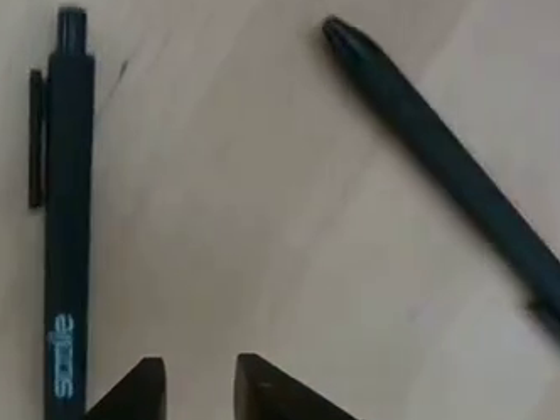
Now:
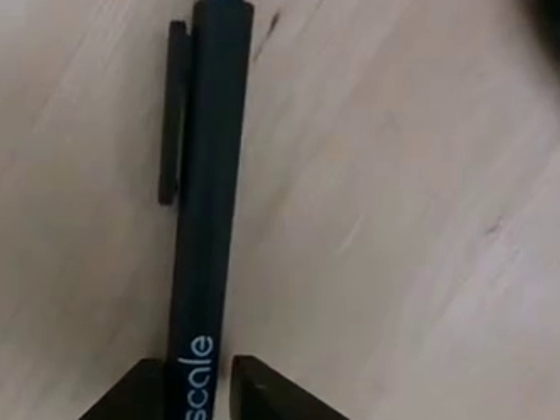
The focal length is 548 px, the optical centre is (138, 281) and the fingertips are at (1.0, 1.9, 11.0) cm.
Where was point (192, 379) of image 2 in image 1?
[57, 352]
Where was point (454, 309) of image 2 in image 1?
[299, 295]
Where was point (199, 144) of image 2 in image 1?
[60, 160]
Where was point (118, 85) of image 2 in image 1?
out of view
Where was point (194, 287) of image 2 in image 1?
[62, 278]
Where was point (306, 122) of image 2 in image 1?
[155, 141]
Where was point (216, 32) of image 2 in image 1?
[63, 80]
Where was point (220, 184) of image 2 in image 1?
[75, 196]
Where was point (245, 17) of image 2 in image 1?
[88, 68]
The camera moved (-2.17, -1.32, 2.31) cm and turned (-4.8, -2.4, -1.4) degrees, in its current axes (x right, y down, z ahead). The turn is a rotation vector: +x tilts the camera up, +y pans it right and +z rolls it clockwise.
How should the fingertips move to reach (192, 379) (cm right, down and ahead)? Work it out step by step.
Same point in image 1: (57, 352)
Lens distortion: small
With the camera's turn undone = (57, 352) rotated by (4.8, 2.4, 1.4) degrees = (80, 304)
Shift in x = 80 - 192 = -112 px
Pixels from centre = 80 - 138 = -58 px
Depth = (focal length · move right - pixels from centre · move ahead) / shift = (548 · (-2.17) - (-58) · 2.31) / (-112) = (-1189.16 - (-133.98)) / (-112) = -1055.18 / (-112) = 9.4 cm
Right of the camera = (x - centre x) · depth / focal length = (192 - 138) · 9.4 / 548 = 0.9 cm
Down from the camera = (y - centre y) · depth / focal length = (379 - 281) · 9.4 / 548 = 1.7 cm
From the fingertips = (right, down, depth) - fingertips = (0.9, 1.7, 9.4) - (1.0, 1.9, 11.0) = (-0.1, -0.2, -1.6) cm
Between the fingers? yes
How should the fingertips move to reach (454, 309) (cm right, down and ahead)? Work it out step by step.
Same point in image 1: (299, 295)
Lens distortion: small
With the camera's turn undone = (299, 295) rotated by (4.8, 2.4, 1.4) degrees = (325, 253)
Shift in x = 325 - 454 = -129 px
Pixels from centre = 325 - 138 = 187 px
Depth = (focal length · move right - pixels from centre · move ahead) / shift = (548 · (-2.17) - 187 · 2.31) / (-129) = (-1189.16 - 431.97) / (-129) = -1621.13 / (-129) = 12.6 cm
Right of the camera = (x - centre x) · depth / focal length = (454 - 138) · 12.6 / 548 = 7.3 cm
Down from the camera = (y - centre y) · depth / focal length = (309 - 281) · 12.6 / 548 = 0.6 cm
From the fingertips = (right, down, depth) - fingertips = (7.3, 0.6, 12.6) - (1.0, 1.9, 11.0) = (6.3, -1.3, 1.6) cm
Between the fingers? no
